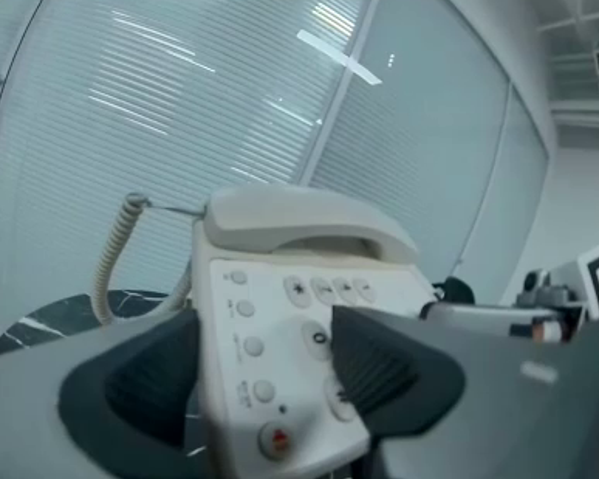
Prompt: Is point (446, 127) nearer to the camera than point (277, 295), or the other way round?
Response: point (277, 295)

Prompt: How far away from the viewer does point (359, 186) sit (centimeters)? Just the number.
Response: 90

Prompt: Find the real distance, not the image one, between point (446, 127) and point (431, 68). Use centimeters. Just the number.
Response: 29

